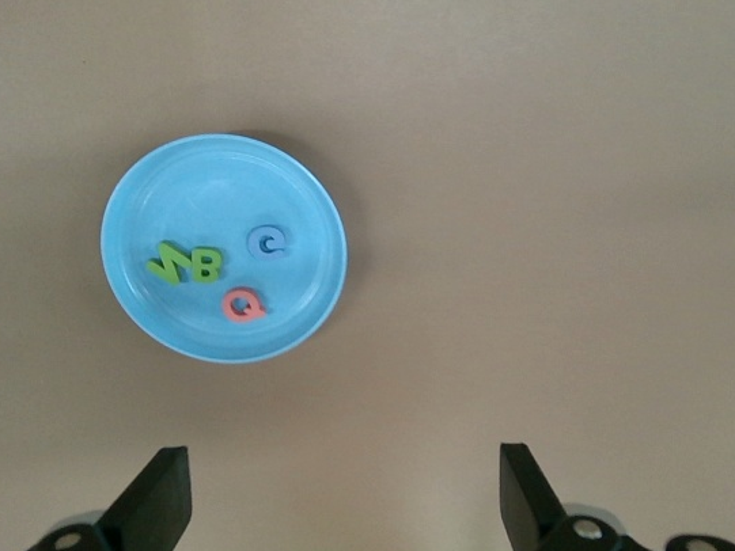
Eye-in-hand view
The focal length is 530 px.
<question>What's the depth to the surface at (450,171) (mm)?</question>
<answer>445mm</answer>
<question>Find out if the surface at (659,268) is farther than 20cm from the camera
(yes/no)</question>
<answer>yes</answer>
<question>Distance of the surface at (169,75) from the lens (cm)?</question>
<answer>40.9cm</answer>
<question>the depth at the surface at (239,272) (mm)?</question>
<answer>460mm</answer>
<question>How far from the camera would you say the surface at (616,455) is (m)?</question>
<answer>0.560m</answer>
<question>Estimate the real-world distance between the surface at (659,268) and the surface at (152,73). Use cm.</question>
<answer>47.3cm</answer>
